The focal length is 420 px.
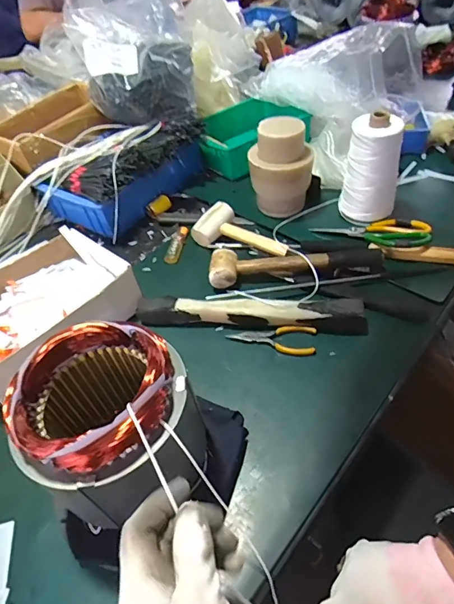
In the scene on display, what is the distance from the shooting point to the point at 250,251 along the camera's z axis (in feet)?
2.371

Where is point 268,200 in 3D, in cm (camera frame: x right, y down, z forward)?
(7.5, -18.1, 74.5)

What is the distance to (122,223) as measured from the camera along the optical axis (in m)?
0.776

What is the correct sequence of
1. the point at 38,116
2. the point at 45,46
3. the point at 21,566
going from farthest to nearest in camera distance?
the point at 45,46
the point at 38,116
the point at 21,566

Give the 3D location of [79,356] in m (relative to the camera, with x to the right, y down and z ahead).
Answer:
(-0.142, 0.053, 0.408)

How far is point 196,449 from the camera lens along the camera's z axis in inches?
16.76

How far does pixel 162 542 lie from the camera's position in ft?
0.945

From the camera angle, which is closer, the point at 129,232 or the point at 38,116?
the point at 129,232

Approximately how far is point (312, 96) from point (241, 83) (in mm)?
226

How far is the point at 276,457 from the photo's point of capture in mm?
466

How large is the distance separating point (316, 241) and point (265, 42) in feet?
2.156

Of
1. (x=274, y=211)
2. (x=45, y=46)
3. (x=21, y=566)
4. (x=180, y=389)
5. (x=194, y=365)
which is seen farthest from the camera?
(x=45, y=46)

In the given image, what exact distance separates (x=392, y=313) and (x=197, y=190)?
1.622 ft

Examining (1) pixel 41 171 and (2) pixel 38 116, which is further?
(2) pixel 38 116

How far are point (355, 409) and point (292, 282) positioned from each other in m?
0.217

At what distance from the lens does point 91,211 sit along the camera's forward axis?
0.771m

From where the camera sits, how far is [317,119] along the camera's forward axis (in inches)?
35.45

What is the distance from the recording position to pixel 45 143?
2.719 ft

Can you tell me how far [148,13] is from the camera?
2.697 feet

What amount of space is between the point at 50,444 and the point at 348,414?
1.077 feet

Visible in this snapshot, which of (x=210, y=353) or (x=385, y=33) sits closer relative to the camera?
(x=210, y=353)

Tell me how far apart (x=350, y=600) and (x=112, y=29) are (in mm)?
982

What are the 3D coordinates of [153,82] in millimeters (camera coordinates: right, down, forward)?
(-143, -429, 820)
